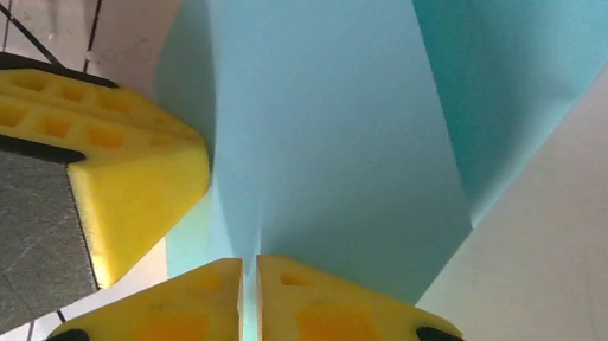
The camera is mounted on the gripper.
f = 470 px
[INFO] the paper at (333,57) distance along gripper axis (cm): 2.1
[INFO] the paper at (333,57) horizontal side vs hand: right
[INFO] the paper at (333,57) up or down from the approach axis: up
